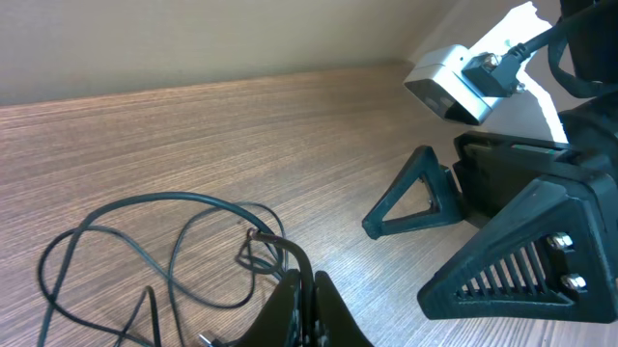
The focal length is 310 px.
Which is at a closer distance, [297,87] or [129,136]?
[129,136]

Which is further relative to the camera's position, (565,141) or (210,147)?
(210,147)

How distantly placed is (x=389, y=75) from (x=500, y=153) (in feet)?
2.266

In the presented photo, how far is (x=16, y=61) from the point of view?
317mm

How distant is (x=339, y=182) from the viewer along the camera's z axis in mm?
503

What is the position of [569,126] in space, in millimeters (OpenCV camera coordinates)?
(144, -26, 172)

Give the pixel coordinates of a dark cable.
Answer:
[280, 253]

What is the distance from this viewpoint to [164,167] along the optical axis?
37.9 cm

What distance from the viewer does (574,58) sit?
176 mm

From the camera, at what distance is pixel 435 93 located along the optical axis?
0.556ft

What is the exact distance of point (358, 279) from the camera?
41.5 cm

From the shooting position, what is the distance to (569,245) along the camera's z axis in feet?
0.423

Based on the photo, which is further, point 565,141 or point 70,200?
point 70,200

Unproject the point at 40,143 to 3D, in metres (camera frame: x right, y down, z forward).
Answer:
(-0.287, -0.033, 0.330)

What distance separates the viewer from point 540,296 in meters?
0.139

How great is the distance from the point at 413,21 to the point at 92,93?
2.311 feet

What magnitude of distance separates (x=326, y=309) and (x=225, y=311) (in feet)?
0.952

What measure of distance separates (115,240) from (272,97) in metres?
0.336
